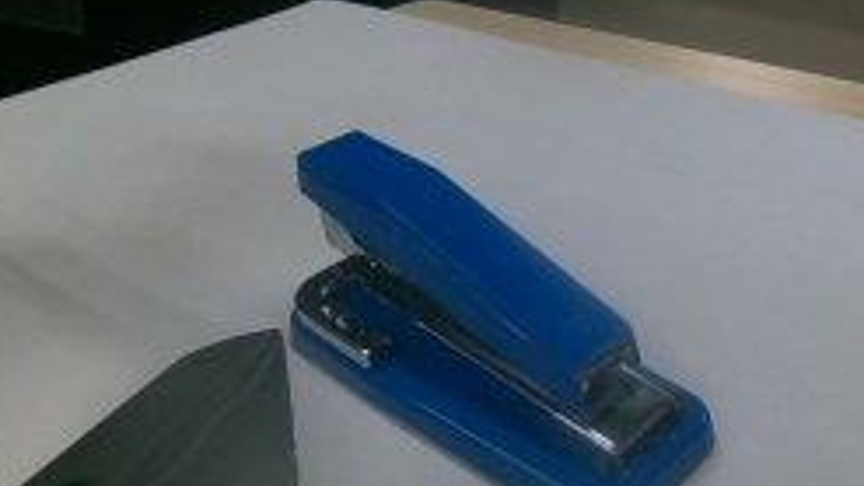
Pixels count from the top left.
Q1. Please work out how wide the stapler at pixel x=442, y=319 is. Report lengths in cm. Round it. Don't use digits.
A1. Six centimetres

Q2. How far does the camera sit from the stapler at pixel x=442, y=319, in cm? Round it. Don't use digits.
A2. Twenty-one centimetres

